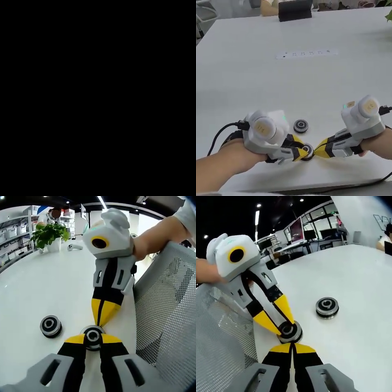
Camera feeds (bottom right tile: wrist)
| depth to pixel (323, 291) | 21.0 cm. |
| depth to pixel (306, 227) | 319.7 cm. |
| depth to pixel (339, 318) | 13.4 cm. |
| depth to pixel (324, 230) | 244.5 cm. |
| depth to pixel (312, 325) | 14.2 cm. |
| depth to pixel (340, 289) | 19.5 cm. |
